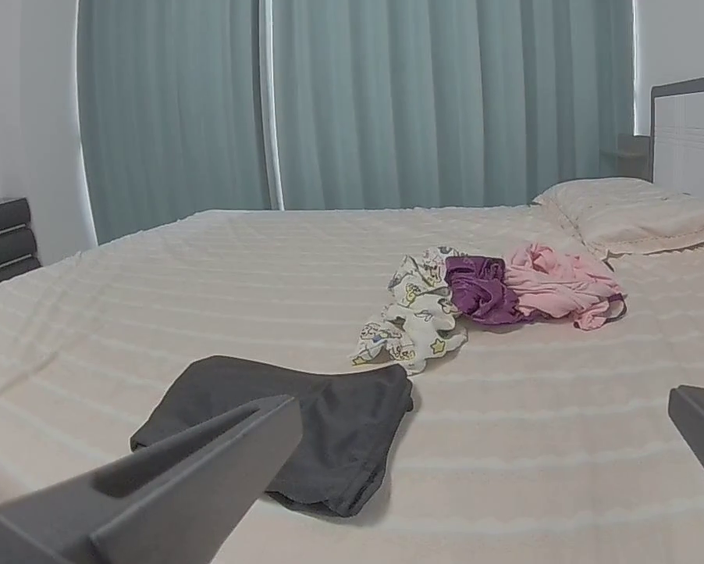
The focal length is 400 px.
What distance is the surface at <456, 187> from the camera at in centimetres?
I'd say 179.8 centimeters.

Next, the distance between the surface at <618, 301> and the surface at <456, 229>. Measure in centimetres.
Straight line: 67.7 centimeters.

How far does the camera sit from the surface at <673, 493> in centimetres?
About 28.1 centimeters.

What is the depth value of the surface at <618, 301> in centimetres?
The surface at <618, 301> sits about 59.5 centimeters away.

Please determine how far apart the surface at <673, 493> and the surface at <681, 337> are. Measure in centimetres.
Best guess: 31.3 centimeters.

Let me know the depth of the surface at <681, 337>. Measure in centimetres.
48.4 centimeters.

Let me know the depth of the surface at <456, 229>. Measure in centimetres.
I'd say 122.7 centimeters.

